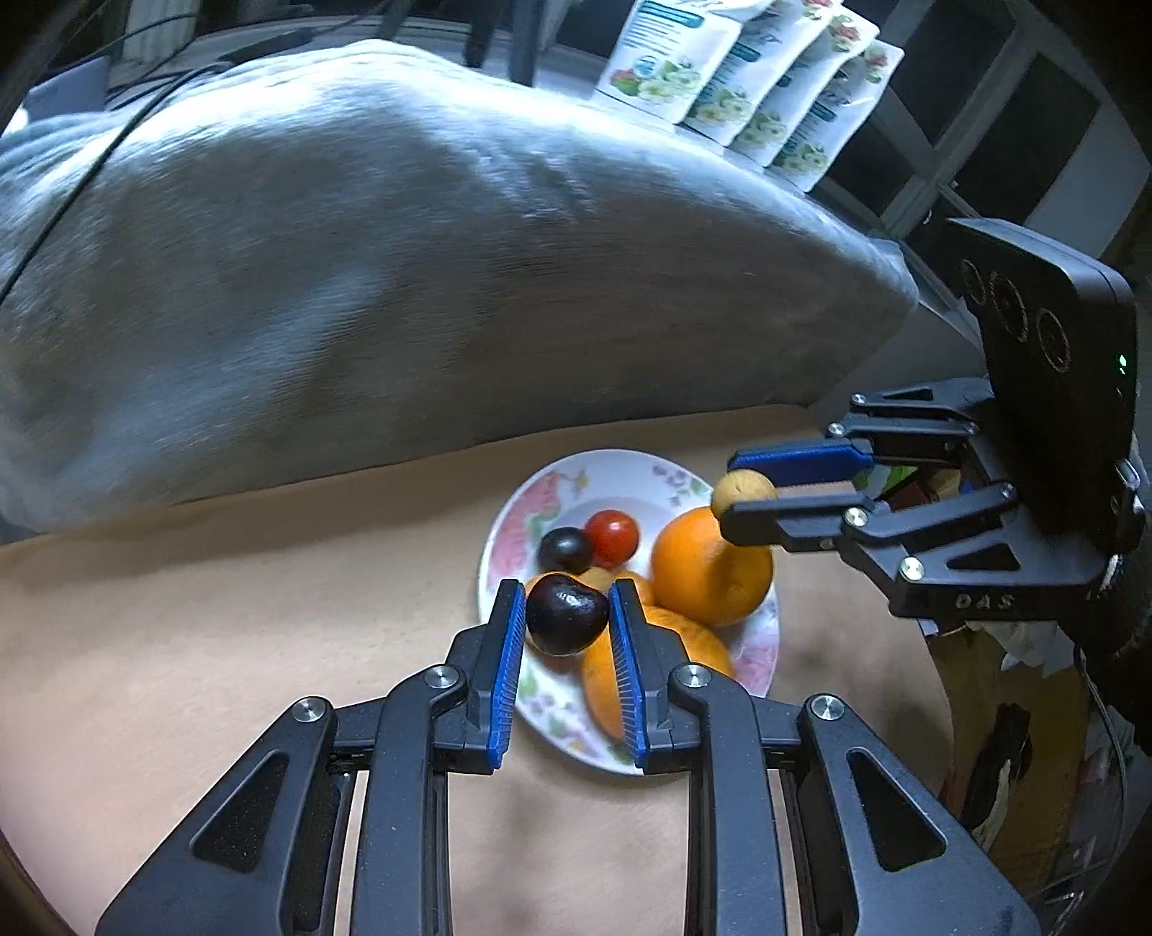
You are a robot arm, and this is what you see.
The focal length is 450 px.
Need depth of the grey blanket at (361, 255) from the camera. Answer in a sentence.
I'd say 0.113 m.
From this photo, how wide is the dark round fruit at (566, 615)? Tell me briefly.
0.022 m or so.
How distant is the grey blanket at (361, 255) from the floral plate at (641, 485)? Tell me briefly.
~0.197 m
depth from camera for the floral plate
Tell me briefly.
0.262 m.
